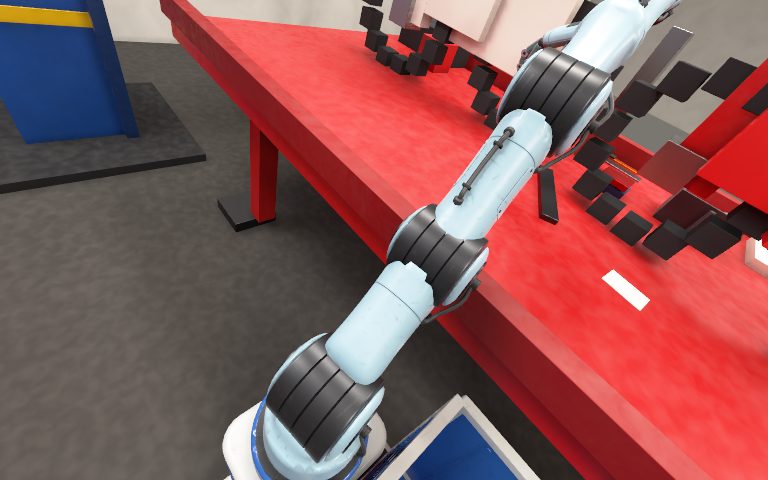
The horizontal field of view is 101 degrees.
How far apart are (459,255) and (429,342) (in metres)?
1.231

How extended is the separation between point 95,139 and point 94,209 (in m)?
0.529

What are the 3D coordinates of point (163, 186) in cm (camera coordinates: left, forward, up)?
(119.6, 173.7, 29.0)

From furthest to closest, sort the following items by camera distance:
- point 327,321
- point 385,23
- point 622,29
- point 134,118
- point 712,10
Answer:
point 712,10 → point 385,23 → point 134,118 → point 327,321 → point 622,29

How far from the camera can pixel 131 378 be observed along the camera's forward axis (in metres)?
1.100

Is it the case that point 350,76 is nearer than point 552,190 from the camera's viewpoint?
No

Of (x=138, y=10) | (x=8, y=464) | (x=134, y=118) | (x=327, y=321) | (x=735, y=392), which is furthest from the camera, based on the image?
(x=138, y=10)

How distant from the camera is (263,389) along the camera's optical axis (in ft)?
3.898

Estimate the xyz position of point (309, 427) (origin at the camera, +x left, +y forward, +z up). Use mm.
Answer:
(88, 378, -221)

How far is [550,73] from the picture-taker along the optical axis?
37.3 centimetres

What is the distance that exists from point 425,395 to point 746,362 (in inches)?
38.12

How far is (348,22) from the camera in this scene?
3956 millimetres

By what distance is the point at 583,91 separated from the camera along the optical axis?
1.183 ft

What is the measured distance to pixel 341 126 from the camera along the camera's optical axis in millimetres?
943

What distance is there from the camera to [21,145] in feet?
5.250

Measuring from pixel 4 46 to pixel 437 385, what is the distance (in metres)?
2.345

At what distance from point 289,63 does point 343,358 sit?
1.136 meters

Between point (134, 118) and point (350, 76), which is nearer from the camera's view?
point (350, 76)

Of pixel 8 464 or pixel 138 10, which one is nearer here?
pixel 8 464

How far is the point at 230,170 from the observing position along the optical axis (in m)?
1.976

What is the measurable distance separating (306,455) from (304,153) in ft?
1.991

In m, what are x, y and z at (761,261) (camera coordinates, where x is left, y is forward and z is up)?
(-1.199, 1.017, -0.068)

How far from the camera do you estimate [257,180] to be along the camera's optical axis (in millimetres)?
1495
